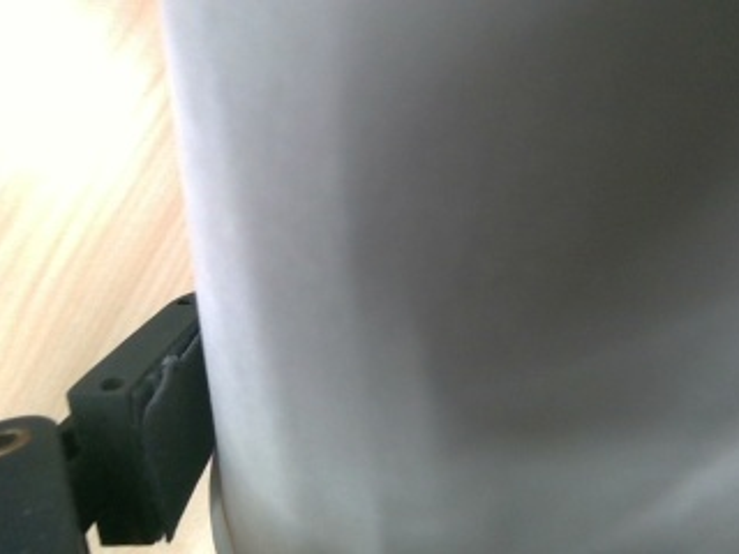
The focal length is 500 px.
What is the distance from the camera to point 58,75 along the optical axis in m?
0.29

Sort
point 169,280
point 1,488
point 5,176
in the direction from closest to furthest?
point 1,488, point 169,280, point 5,176

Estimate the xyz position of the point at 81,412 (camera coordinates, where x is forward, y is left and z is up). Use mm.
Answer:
(68, 38, -18)

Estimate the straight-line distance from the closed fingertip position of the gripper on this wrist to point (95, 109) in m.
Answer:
0.25

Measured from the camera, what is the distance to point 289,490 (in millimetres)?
71

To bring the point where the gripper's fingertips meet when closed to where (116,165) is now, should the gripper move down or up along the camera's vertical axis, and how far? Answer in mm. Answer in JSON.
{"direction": "up", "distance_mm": 65}

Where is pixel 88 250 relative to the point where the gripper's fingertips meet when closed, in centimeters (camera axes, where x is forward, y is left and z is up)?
(14.4, 15.6, 2.0)

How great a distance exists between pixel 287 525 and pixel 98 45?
1.018 feet

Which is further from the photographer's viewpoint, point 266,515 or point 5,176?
point 5,176

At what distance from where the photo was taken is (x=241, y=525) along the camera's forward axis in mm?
78

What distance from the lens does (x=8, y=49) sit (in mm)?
296

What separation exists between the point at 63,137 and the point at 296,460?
276mm

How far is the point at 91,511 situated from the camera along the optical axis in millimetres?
70

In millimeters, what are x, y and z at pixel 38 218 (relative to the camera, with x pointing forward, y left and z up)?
(264, 171, 30)

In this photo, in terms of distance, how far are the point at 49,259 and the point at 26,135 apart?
0.250 feet

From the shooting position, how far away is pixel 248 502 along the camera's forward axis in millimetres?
77

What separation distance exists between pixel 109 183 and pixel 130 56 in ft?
0.26

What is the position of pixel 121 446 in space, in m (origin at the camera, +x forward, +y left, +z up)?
(0.069, 0.034, -0.023)

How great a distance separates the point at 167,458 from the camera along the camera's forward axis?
7.6 cm

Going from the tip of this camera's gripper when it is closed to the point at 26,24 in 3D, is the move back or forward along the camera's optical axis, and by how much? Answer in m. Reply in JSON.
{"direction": "forward", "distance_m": 0.188}

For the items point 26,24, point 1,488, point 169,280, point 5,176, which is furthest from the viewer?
point 26,24

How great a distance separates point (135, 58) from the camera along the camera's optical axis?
0.28 m

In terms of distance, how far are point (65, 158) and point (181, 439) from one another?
250 millimetres

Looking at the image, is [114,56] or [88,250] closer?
[88,250]

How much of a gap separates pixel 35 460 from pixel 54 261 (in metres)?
0.23

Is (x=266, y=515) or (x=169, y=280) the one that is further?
(x=169, y=280)

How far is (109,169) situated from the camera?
26.7 centimetres
